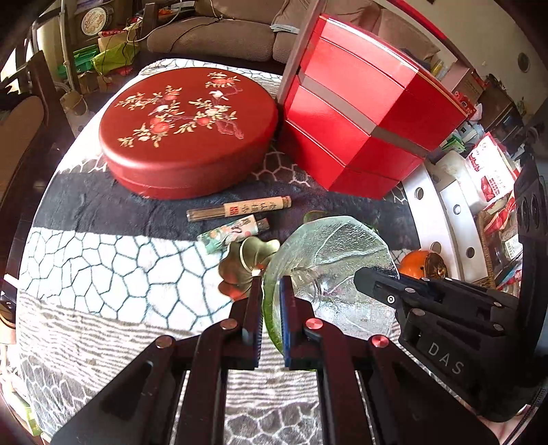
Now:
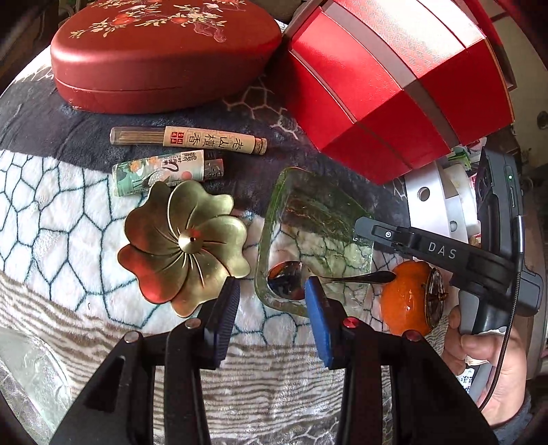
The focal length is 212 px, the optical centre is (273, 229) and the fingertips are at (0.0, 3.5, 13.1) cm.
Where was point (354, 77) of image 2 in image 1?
[335, 134]
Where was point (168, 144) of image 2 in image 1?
[229, 215]
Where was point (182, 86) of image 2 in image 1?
[225, 174]
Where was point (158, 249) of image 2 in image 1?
[242, 280]
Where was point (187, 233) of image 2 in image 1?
[256, 267]
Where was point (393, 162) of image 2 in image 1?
[383, 181]
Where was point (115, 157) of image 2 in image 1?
[195, 229]
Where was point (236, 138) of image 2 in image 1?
[270, 201]
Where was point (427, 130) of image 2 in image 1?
[398, 154]
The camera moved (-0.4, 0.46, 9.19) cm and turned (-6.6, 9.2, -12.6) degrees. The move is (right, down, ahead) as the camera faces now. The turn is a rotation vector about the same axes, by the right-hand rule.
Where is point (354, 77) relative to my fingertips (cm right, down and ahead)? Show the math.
Same point in image 1: (335, 134)
Lens distortion: too large to triangulate
Depth ≈ 13.9 cm
Right of the camera ≈ 7.1 cm
Down from the camera ≈ -13.2 cm
From the fingertips = (right, down, depth) - fingertips = (7.1, -13.2, 13.9) - (0.0, 3.5, 13.1) = (7.1, -16.7, 0.8) cm
Would the fingertips close on that exact spot? no
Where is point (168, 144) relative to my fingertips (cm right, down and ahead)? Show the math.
Same point in image 1: (229, 215)
Lens distortion: too large to triangulate
Depth ≈ 13.1 cm
Right of the camera ≈ -7.6 cm
Down from the camera ≈ -6.1 cm
From the fingertips = (right, down, depth) - fingertips = (-7.6, -6.1, 13.1) - (0.0, 3.5, 13.1) = (-7.6, -9.6, 0.0) cm
Would the fingertips close on that exact spot? no
